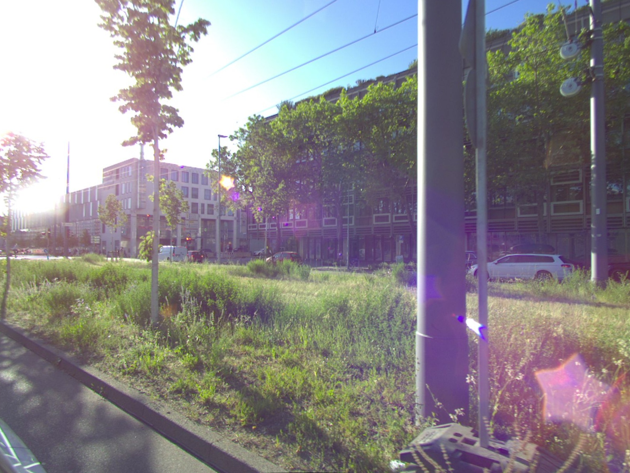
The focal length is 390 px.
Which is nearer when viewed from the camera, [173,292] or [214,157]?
[173,292]

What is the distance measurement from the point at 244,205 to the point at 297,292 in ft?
139

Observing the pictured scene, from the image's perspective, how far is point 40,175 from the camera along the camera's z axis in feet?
44.5

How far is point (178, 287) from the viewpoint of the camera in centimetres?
770

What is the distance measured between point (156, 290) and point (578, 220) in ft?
115

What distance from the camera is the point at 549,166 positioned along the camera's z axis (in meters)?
27.3

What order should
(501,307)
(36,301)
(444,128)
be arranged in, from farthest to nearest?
(36,301) > (501,307) > (444,128)

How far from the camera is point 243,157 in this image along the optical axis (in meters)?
44.9

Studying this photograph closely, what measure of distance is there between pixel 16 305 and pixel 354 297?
7750 millimetres

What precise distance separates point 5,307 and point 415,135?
9.60 m

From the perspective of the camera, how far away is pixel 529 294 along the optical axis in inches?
418

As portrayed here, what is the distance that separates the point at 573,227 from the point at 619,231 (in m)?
3.29

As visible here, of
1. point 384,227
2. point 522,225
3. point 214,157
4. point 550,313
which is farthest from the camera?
point 214,157

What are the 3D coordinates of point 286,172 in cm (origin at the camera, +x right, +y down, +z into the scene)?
(-274, -587, 3740)

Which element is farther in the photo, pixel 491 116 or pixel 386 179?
pixel 386 179

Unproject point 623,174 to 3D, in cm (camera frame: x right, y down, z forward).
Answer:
(2073, -407, 2662)

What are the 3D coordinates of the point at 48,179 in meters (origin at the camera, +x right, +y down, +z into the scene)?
(-9.00, -1.88, 13.16)

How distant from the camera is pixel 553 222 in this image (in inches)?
1294

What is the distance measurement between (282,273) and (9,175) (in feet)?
34.0

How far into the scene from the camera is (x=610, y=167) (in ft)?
88.3

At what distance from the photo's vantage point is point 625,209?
1172 inches

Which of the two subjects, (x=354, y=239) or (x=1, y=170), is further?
(x=354, y=239)

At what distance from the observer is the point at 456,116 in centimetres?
287
